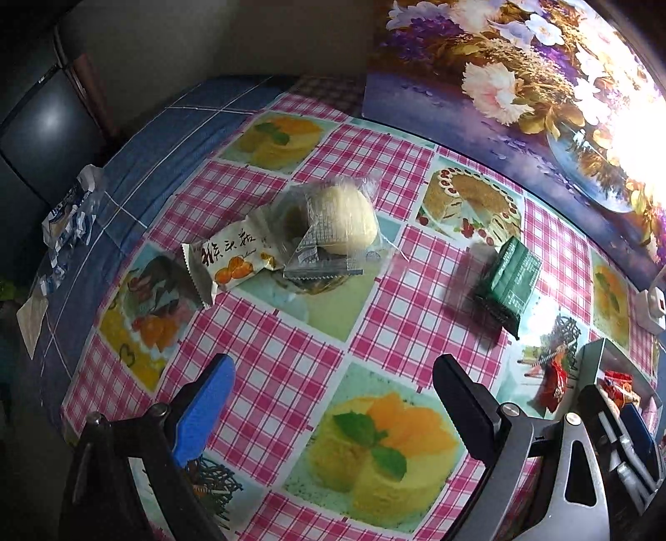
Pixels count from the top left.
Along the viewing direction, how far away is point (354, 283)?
202 millimetres.
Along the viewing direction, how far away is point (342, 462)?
144 millimetres.
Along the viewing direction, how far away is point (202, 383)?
80 millimetres.
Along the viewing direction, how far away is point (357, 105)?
317 millimetres.
